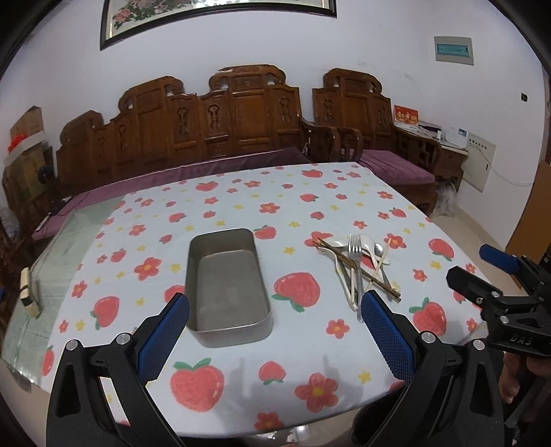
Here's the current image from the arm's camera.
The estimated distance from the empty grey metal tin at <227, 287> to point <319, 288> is 6 inches.
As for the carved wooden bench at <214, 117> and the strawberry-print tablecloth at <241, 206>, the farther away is the carved wooden bench.
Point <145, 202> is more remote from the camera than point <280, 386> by 17 inches.
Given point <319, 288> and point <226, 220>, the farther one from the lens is point <226, 220>.
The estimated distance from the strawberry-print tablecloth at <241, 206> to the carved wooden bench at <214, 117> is 40 inches.
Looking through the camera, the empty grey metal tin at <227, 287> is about 14 inches away.
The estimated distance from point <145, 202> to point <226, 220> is 14 inches.
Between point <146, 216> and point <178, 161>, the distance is 35 inches.
